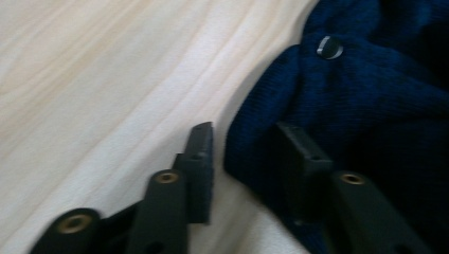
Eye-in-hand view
Would you be wrong to say the dark button seen at x=329, y=50 is in neither the centre nor the right of the picture? Format: JSON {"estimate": "yes"}
Suppose the planner mirrors the frame horizontally. Which side, left or right, holds the navy cloth seen at x=365, y=98? Format: JSON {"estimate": "left"}
